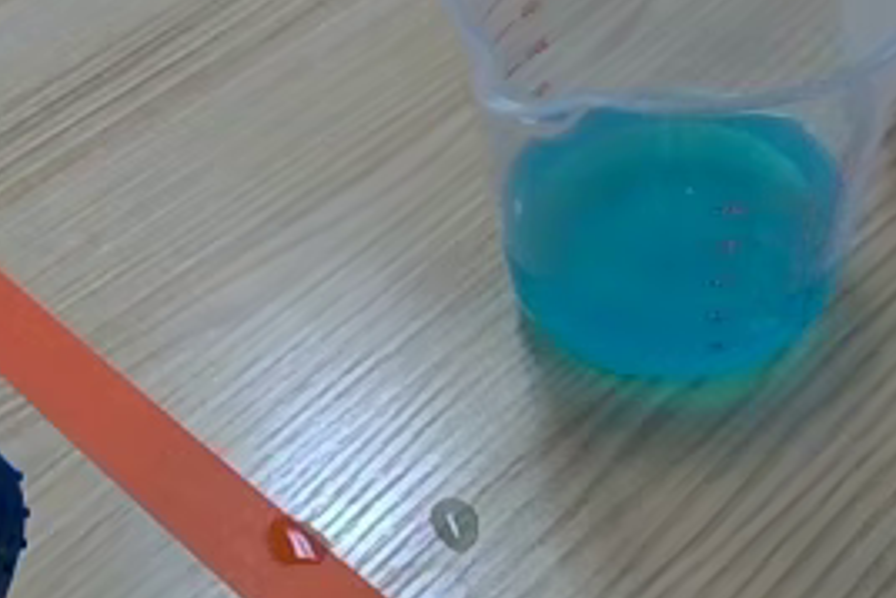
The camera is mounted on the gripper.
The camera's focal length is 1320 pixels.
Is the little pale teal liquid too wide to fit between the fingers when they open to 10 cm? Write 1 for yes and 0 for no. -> 0
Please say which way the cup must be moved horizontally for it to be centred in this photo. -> Left.
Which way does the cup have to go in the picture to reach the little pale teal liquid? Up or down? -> Down.
